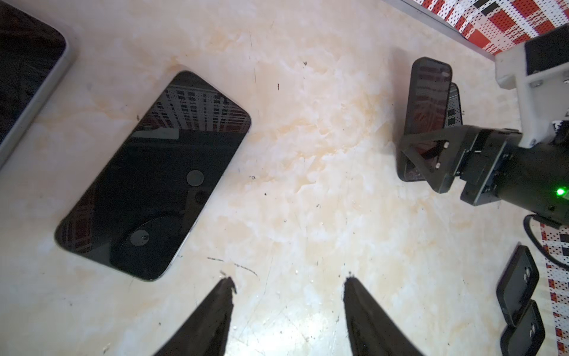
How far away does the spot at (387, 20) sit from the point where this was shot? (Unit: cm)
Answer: 30.4 cm.
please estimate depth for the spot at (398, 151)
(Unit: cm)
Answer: 28.4 cm.
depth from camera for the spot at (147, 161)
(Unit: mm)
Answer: 149 mm.
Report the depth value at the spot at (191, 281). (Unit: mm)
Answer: 161 mm.
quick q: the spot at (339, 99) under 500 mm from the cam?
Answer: Yes.
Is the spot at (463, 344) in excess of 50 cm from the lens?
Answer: No.
